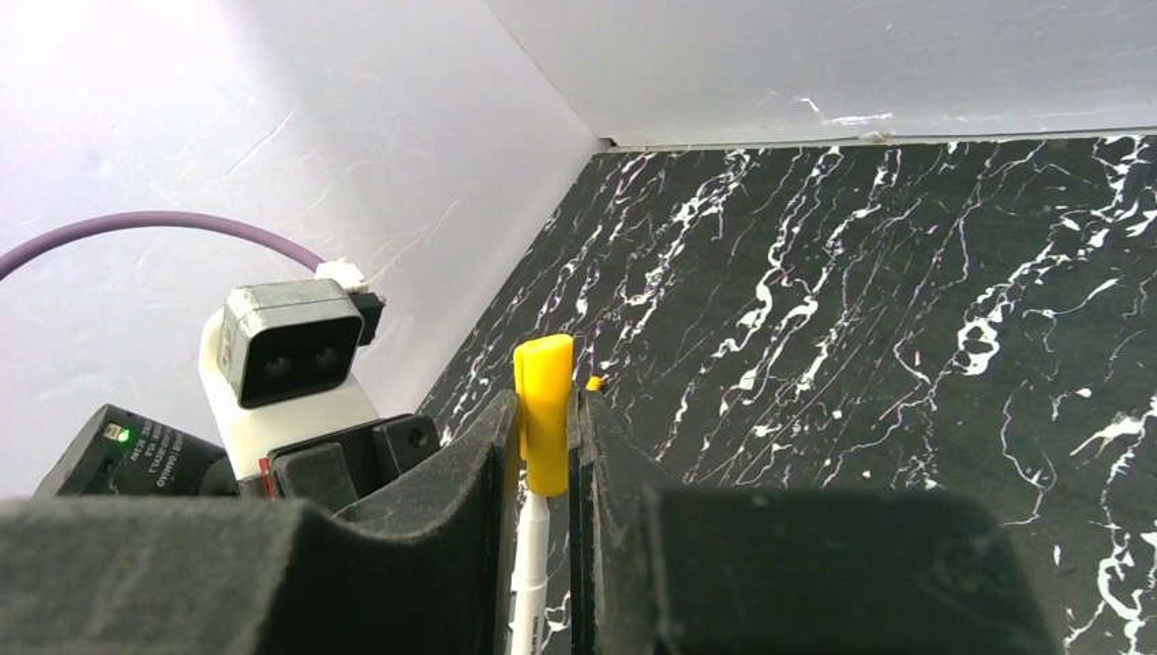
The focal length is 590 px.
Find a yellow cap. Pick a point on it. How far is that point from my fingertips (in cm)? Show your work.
Where the fingertips would meet: at (546, 402), depth ≈ 14.9 cm
Yellow cap: at (543, 355), depth ≈ 14.0 cm
Ahead = object depth - fingertip depth = 14.0 - 14.9 = -0.9 cm
Right of the fingertips ≈ 0.0 cm
Down from the fingertips ≈ -1.2 cm
Distance = √(ahead² + right² + down²) = √((-0.9)² + 0.0² + (-1.2)²) = 1.5 cm
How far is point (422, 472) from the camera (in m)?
0.092
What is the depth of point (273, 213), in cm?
65.5
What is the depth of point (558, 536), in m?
0.506
